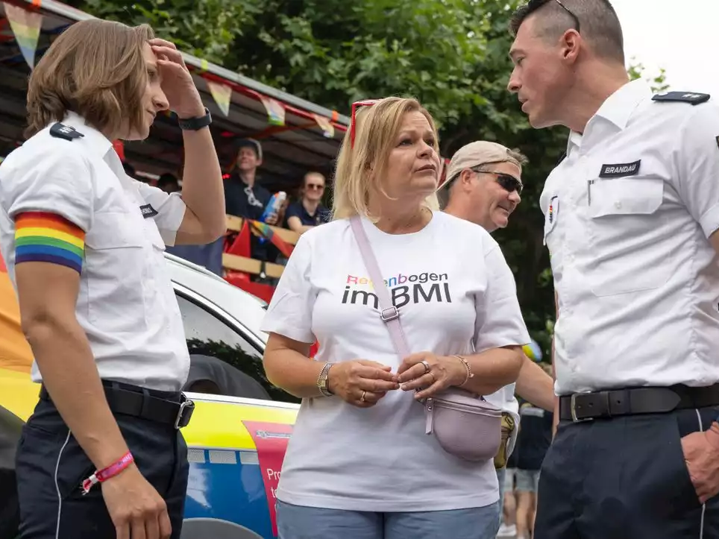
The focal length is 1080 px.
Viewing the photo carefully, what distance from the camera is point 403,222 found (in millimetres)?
3119

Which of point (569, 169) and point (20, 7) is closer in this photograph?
point (569, 169)

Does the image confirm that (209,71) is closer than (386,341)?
No

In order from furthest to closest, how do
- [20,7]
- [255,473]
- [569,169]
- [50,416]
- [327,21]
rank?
1. [327,21]
2. [20,7]
3. [255,473]
4. [569,169]
5. [50,416]

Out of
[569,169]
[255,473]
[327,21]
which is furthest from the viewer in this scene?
[327,21]

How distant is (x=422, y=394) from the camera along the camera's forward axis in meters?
2.75

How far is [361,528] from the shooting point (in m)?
2.77

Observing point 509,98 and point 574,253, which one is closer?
point 574,253

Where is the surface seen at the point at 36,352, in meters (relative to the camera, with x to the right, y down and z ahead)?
(-0.63, 0.16, 2.12)

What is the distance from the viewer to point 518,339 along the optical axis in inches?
118

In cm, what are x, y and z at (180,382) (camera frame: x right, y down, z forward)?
(-40, 25, 241)

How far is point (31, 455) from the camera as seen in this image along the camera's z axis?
87.2 inches

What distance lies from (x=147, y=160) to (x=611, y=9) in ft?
28.2

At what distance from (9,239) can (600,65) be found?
1461 millimetres

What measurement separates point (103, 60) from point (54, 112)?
0.52 ft

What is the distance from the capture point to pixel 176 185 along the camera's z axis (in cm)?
917

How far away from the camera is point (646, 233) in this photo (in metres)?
2.41

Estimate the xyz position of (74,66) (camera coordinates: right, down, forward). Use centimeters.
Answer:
(-63, -45, 240)

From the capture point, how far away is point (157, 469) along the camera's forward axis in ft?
7.52

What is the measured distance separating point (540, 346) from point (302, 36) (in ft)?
22.2

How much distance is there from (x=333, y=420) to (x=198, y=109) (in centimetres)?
93

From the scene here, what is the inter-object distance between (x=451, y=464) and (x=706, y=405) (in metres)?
0.74

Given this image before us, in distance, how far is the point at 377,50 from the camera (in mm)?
14726
